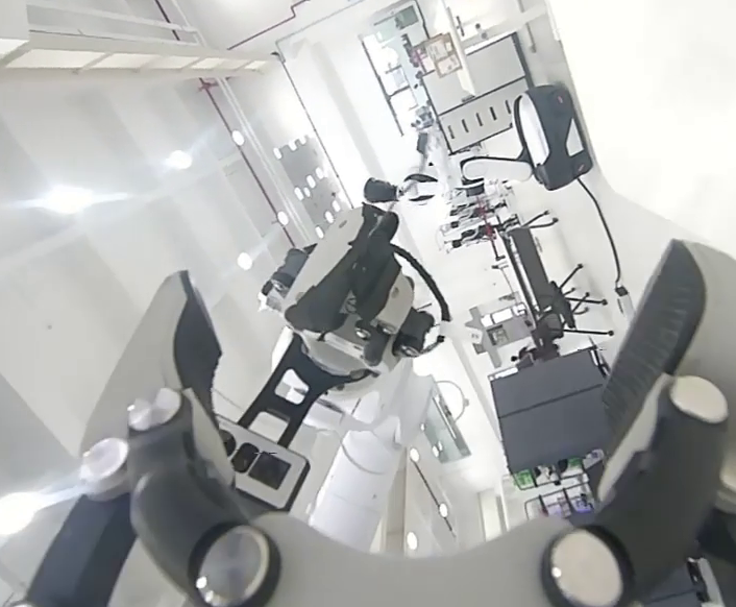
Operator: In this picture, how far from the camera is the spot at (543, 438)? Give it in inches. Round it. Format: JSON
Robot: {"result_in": 183}
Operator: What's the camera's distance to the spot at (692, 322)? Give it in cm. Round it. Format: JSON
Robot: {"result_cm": 7}
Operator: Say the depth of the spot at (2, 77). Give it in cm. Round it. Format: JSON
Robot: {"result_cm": 507}
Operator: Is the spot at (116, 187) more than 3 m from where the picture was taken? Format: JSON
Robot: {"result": true}
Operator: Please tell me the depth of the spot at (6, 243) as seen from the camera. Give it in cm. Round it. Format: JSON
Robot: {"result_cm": 470}
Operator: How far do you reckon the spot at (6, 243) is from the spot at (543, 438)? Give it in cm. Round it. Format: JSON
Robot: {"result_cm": 544}
